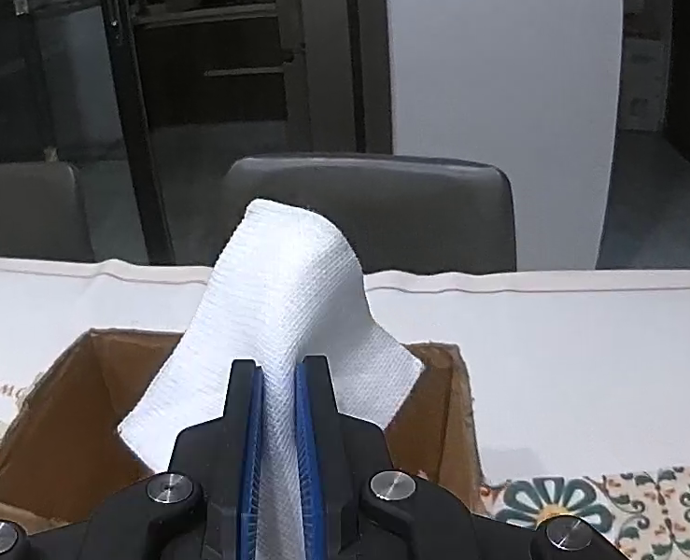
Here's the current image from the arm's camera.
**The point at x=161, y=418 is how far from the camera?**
Maybe 13.0 cm.

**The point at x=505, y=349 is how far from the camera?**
Maybe 54.0 cm.

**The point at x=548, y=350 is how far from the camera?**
Maybe 53.3 cm.

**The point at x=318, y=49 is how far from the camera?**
Maybe 148.7 cm.

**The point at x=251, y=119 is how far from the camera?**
Maybe 341.1 cm.

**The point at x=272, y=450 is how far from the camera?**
Maybe 12.4 cm.

